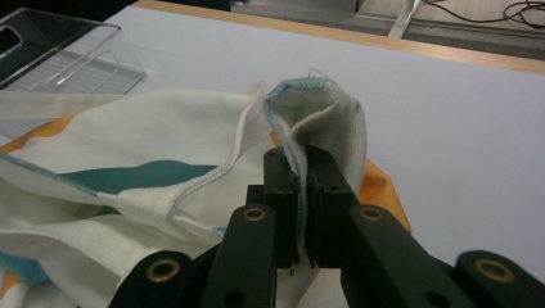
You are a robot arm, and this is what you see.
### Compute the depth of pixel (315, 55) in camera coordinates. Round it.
Roughly 40 centimetres.

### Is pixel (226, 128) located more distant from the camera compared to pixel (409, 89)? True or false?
False.

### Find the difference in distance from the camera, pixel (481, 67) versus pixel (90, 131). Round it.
Roughly 11 centimetres.

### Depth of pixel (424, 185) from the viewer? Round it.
Roughly 26 centimetres.

